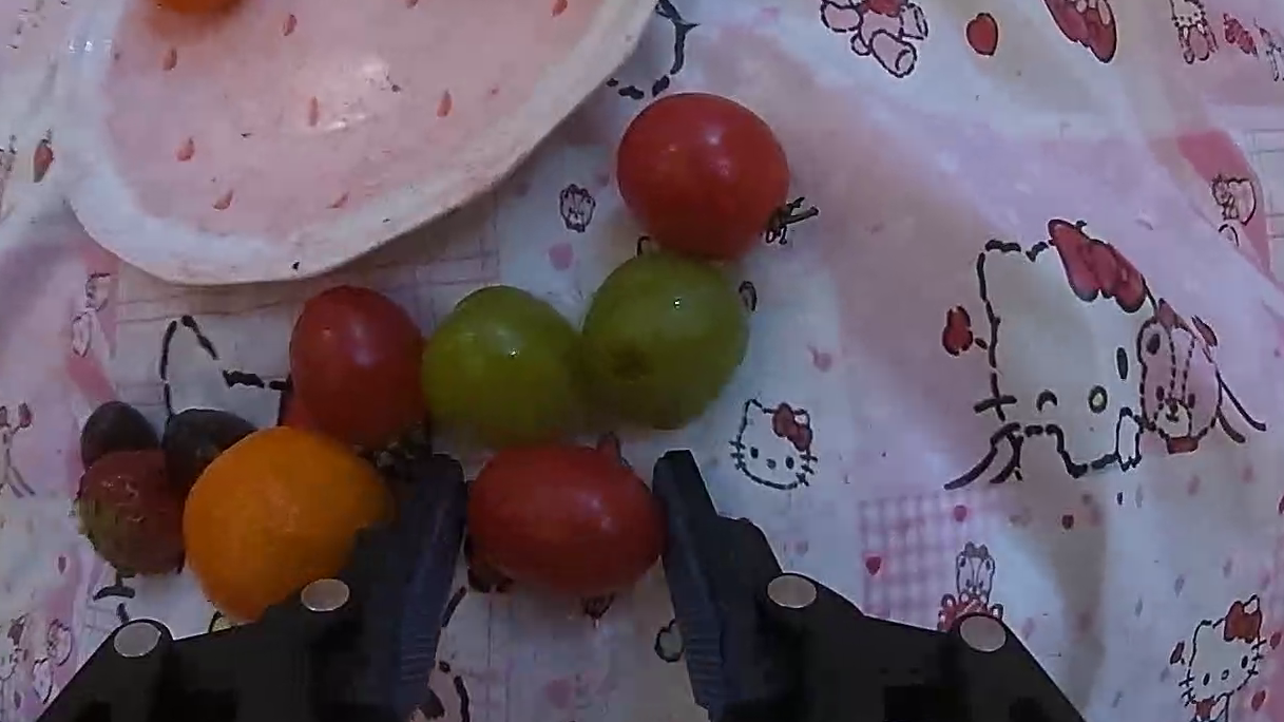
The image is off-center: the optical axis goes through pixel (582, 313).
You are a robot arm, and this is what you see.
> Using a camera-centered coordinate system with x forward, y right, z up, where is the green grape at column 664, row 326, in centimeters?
11.1, 1.8, -0.3
